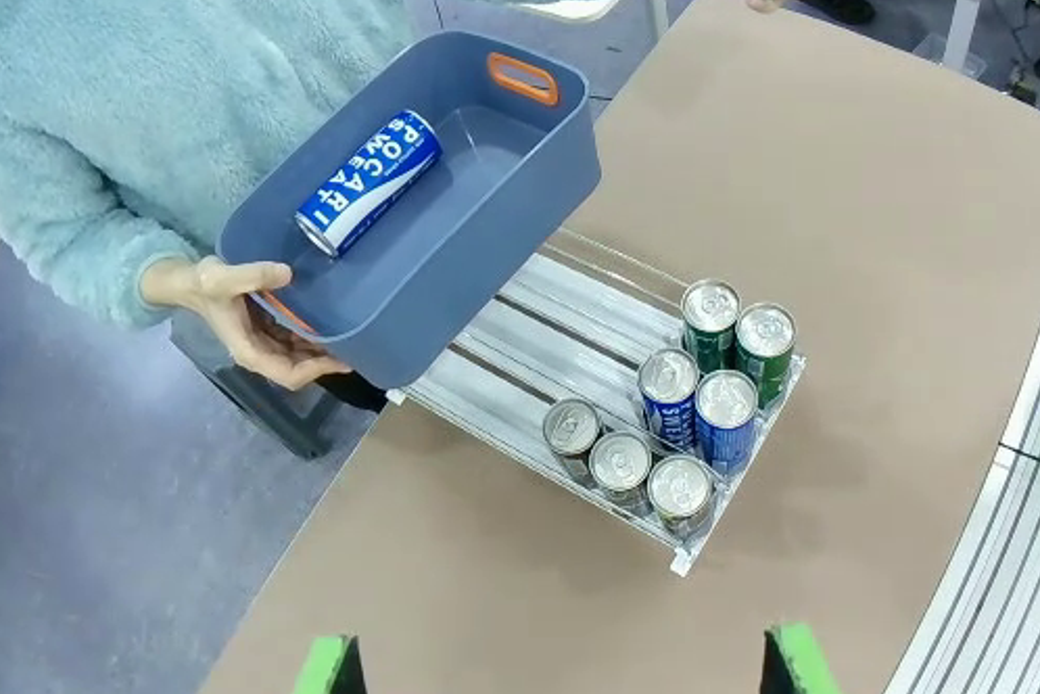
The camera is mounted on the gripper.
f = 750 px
**Question:** Which way would you flick the dark can at pixel <667, 381>, right or left from the camera's view, to shrink its gap to the blue can at pixel <368, 182>?
**Answer:** left

**Question:** Moving the dark can at pixel <667, 381> only sideways to close the gap with the blue can at pixel <368, 182>, does it go left or right?
**Answer:** left

